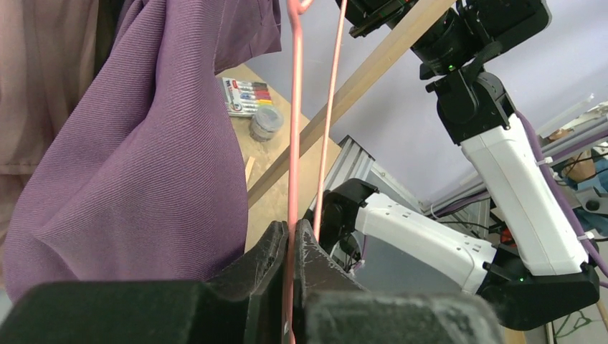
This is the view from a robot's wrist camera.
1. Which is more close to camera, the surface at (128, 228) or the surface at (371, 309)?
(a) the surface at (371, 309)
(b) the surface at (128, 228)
a
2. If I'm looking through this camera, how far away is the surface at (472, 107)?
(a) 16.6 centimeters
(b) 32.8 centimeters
b
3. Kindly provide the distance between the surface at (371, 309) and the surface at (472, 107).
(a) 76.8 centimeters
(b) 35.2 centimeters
b
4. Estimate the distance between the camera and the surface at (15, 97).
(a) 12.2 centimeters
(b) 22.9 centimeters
a
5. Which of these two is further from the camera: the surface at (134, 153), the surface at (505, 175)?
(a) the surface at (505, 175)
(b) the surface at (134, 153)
a
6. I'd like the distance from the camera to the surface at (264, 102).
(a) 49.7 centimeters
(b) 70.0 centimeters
b
